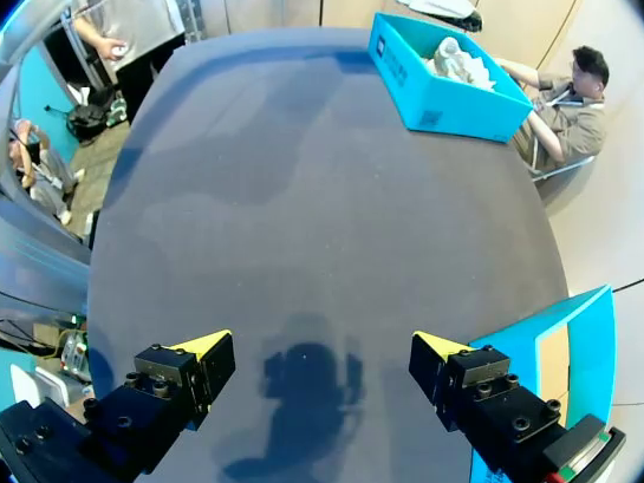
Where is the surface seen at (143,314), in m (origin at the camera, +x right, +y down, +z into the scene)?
(-0.275, 0.112, 0.300)

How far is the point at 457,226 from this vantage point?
0.379 metres

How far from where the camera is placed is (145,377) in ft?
0.209

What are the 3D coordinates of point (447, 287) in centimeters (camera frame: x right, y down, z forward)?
(19.0, 7.0, 34.1)

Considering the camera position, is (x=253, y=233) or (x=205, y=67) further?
(x=205, y=67)

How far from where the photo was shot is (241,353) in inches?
11.64

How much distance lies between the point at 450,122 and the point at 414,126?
83mm

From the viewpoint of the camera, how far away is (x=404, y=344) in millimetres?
310

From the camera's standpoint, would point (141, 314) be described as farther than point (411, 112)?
No

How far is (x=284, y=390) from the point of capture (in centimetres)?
28.2

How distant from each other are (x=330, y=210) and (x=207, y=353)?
30.7 centimetres

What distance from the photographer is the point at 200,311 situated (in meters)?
0.312

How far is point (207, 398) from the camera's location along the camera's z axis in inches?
3.19

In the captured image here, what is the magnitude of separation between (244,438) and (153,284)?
0.266 meters

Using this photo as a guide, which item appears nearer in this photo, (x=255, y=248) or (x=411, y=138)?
(x=255, y=248)

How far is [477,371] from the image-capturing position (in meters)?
0.065

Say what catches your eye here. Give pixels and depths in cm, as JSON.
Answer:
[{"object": "table", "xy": [317, 193], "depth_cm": 38.5}]

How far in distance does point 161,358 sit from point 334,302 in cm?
27.2
